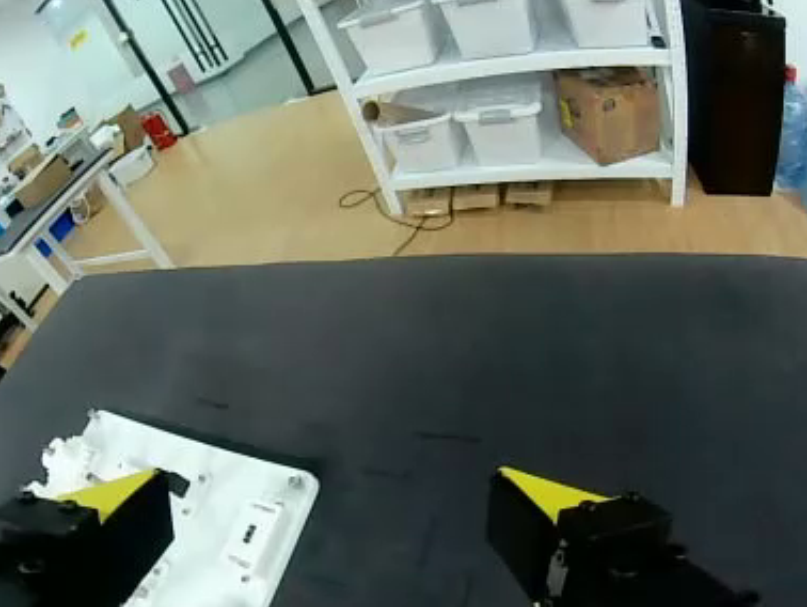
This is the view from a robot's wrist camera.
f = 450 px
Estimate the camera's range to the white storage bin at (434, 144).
The white storage bin at (434, 144) appears at a camera distance of 1480 millimetres.
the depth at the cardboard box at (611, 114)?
The depth of the cardboard box at (611, 114) is 1098 millimetres.
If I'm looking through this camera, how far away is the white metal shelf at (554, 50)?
Judging by eye, the white metal shelf at (554, 50) is 1028 millimetres from the camera.
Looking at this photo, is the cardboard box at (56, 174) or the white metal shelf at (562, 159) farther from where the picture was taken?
Given the cardboard box at (56, 174) and the white metal shelf at (562, 159), the farther one from the lens is the cardboard box.
